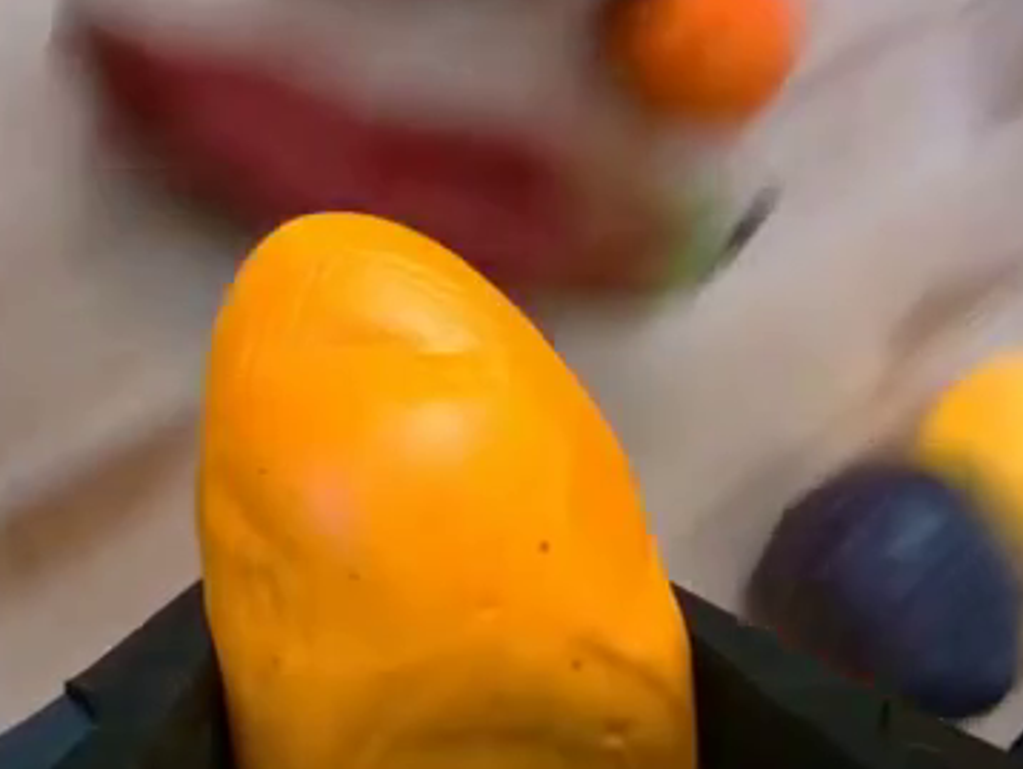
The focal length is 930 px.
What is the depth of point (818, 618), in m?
0.204
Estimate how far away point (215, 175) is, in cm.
15.4
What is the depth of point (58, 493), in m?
0.167
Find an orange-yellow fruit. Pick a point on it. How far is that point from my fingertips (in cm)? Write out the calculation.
Where the fingertips would meet: at (463, 625), depth ≈ 11.0 cm
Orange-yellow fruit: at (441, 627), depth ≈ 7.6 cm
Ahead = object depth - fingertip depth = 7.6 - 11.0 = -3.4 cm
Right of the fingertips ≈ -0.5 cm
Down from the fingertips ≈ -0.6 cm
Straight-line distance = sqrt(ahead^2 + right^2 + down^2) = sqrt((-3.4)^2 + (-0.5)^2 + (-0.6)^2) = 3.5 cm
